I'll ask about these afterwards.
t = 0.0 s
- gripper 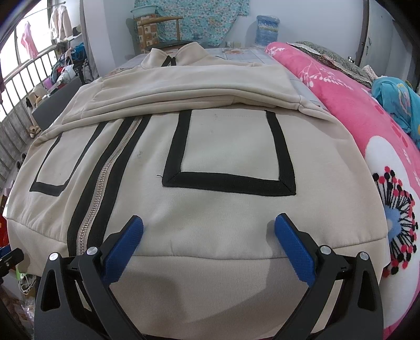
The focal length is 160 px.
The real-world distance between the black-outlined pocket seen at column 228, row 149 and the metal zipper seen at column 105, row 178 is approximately 13 cm.
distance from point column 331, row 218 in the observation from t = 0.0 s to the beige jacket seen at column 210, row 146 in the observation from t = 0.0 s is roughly 13 cm
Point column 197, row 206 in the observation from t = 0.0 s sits 12 cm from the camera.
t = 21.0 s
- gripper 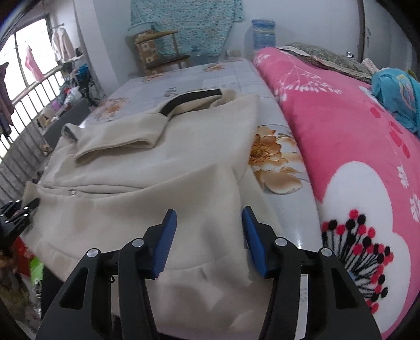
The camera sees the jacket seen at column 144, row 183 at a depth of 16 cm.
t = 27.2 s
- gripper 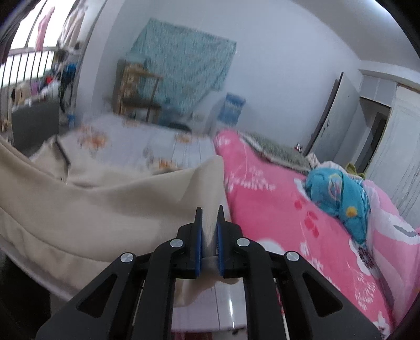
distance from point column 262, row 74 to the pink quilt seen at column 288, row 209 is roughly 206 cm
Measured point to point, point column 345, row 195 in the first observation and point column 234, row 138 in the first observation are 13 cm apart.
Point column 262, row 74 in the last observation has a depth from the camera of 182 cm.
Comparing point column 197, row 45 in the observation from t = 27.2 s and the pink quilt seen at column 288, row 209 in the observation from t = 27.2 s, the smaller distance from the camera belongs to the pink quilt seen at column 288, row 209 in the observation from t = 27.2 s.
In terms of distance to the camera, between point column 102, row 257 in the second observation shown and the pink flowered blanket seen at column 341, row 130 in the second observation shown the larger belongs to the pink flowered blanket seen at column 341, row 130 in the second observation shown.
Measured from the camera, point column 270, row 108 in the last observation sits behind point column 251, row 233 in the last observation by 175 cm.
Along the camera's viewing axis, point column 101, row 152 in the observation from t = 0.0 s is 16 cm out.
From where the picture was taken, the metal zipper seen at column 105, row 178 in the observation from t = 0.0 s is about 14 cm away.
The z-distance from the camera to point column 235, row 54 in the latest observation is 168 cm.
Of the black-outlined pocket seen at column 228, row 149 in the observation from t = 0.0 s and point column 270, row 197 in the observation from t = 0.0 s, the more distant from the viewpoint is the black-outlined pocket seen at column 228, row 149 in the observation from t = 0.0 s.
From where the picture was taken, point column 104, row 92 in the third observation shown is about 153 cm away.
